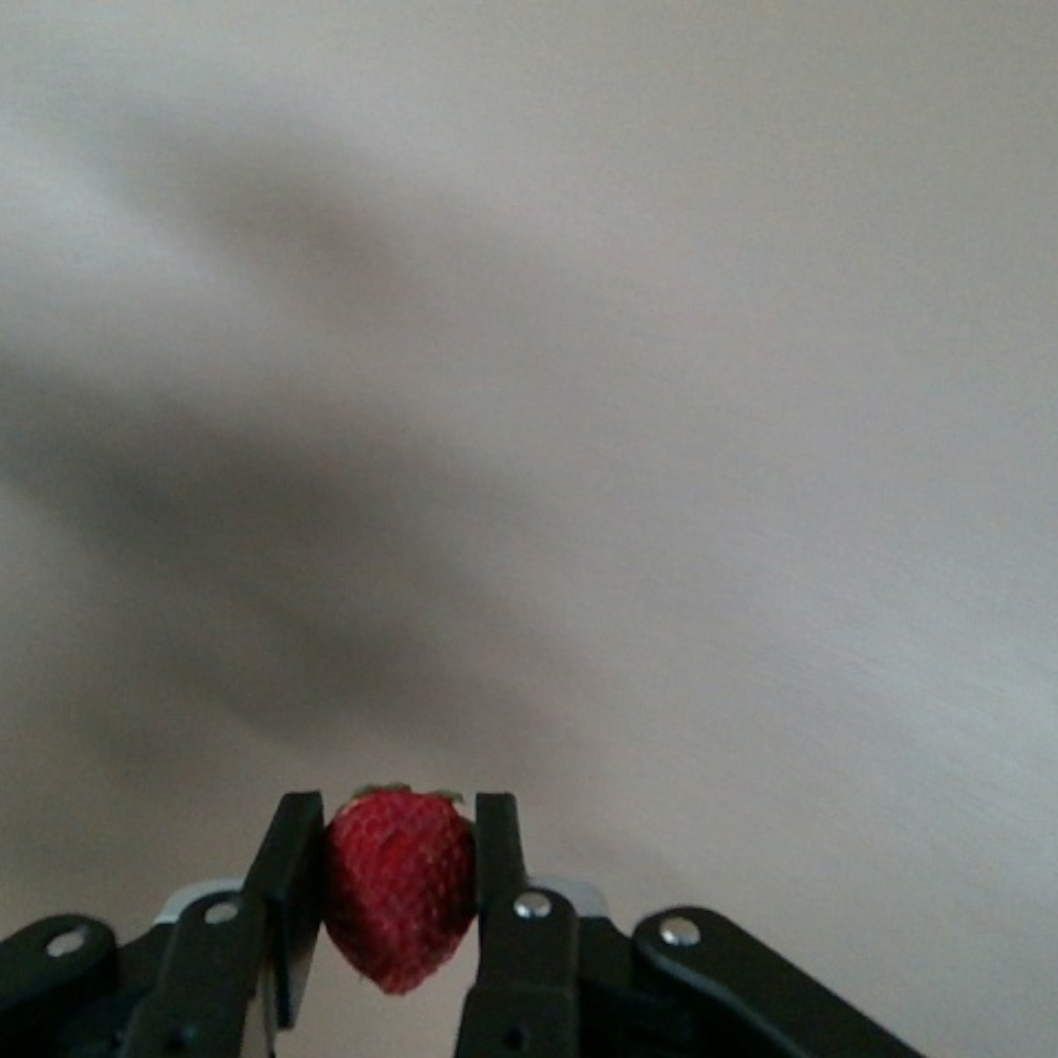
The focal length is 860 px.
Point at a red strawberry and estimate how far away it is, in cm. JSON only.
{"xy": [397, 913], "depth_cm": 13.8}
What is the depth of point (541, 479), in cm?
23.0
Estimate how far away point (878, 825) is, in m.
0.212
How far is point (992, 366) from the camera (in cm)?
21.2
